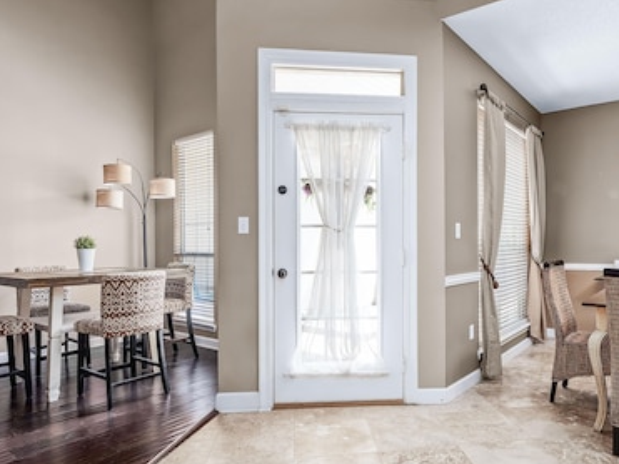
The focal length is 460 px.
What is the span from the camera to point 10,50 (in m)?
4.77

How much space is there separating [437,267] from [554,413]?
49.8 inches

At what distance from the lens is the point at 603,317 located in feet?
8.81

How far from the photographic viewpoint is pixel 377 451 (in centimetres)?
245

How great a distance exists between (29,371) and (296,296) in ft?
7.05

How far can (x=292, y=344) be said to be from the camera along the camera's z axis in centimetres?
318

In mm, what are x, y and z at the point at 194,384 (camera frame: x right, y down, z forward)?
(-913, 1258, 3859)

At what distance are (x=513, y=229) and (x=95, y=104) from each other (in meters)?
4.69

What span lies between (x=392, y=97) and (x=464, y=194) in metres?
1.01

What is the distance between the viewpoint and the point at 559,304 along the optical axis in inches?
121

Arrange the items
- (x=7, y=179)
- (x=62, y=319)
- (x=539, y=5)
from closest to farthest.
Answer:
(x=539, y=5) → (x=62, y=319) → (x=7, y=179)

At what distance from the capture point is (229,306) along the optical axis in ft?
10.6

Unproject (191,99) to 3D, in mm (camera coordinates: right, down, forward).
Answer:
(-1280, -1481, 5404)

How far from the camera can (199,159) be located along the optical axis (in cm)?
538

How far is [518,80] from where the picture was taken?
439 cm

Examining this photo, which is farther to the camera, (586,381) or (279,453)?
(586,381)

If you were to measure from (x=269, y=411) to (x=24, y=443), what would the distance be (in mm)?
1404

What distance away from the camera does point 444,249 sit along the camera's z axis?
3.23 m

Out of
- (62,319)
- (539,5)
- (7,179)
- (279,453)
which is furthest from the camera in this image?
(7,179)

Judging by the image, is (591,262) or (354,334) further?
(591,262)

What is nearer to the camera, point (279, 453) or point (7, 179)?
point (279, 453)

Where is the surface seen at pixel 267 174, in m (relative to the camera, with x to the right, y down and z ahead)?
(-0.26, -0.39, 3.18)

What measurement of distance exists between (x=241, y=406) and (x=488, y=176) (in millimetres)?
2681
